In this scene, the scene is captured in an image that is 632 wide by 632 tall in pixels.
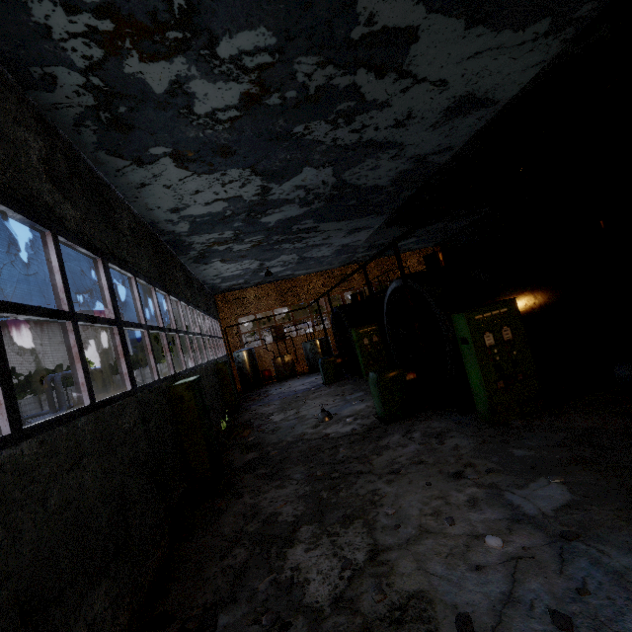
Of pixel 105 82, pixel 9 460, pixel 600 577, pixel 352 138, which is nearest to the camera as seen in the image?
pixel 9 460

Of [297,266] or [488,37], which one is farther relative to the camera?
[297,266]

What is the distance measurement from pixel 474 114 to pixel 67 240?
8.74 m

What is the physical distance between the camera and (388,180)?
10.1 metres

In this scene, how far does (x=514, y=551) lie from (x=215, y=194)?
8801 millimetres

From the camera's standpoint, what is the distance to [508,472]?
4906 mm

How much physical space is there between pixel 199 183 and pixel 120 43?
358cm

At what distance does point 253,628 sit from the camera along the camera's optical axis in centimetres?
336

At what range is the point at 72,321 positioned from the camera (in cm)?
400

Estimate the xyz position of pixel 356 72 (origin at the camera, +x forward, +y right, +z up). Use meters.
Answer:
(5.32, 0.69, 4.10)

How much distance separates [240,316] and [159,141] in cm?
1712

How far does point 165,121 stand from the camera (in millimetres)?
5316

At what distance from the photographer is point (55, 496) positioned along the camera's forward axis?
293cm

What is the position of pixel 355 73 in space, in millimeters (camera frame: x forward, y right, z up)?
(5332, 658, 4091)

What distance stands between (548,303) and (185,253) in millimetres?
11693

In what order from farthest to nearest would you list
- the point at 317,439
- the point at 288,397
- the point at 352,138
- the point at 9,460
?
the point at 288,397 → the point at 317,439 → the point at 352,138 → the point at 9,460

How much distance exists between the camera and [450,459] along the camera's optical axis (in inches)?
225

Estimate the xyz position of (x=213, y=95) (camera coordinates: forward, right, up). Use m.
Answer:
(5.03, -1.63, 3.51)

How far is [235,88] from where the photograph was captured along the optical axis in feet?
16.4

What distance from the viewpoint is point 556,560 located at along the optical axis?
10.6 feet

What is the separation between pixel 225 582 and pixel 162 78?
6952 mm

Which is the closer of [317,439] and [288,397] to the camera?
[317,439]

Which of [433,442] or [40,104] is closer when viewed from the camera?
[40,104]
